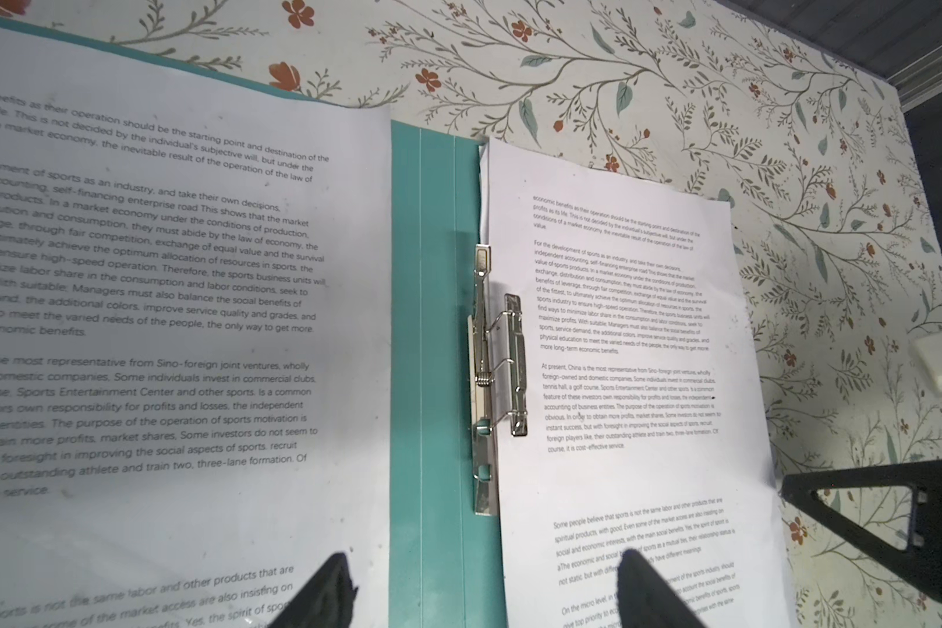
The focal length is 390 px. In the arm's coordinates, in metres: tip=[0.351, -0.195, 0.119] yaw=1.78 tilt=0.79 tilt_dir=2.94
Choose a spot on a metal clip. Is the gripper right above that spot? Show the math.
Metal clip: pixel (499, 363)
Where the gripper would land: (399, 518)
Gap right in the picture ≈ 0.046 m
Gap up in the picture ≈ 0.071 m
Picture right, in the arm's axes = (cos(yaw), sin(yaw)) = (cos(1.78), sin(1.78)) = (-0.208, 0.978)
Picture up, in the arm's axes = (-sin(yaw), cos(yaw)) = (-0.978, -0.208)
Move = gap right * picture right + gap up * picture up = 0.046 * (-0.208, 0.978) + 0.071 * (-0.978, -0.208) = (-0.079, 0.030) m
Target = tip + move = (0.351, -0.195) + (-0.079, 0.030) = (0.272, -0.165) m
Length of the move = sqrt((-0.079)^2 + 0.030^2) = 0.085 m
Lined up (within 0.02 m)? 0.085 >= 0.02, so no
